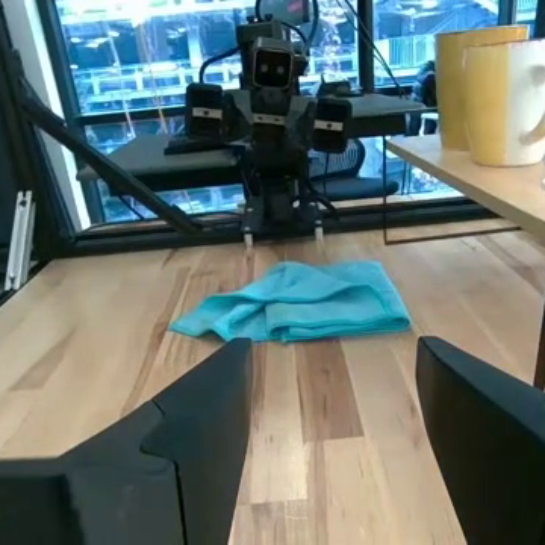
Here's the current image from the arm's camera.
Q: how much do we shift the wrist sideways to center the fingers on the cream mug at pixel 515,70
I need it in centimeters. Digits only. Positive means right.
A: 16.8
Q: Tell me how much farther the gripper must advance to line up with the teal cloth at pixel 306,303. I need it in centimeters. Digits only.
A: 37.0
Q: Approach-axis distance from fingertips to the cream mug at pixel 515,70, please. I need it in centimeters. Digits only.
A: 33.3
Q: Operator here: in the gripper camera, should I jog up or down to aim at the cream mug at pixel 515,70?
A: up
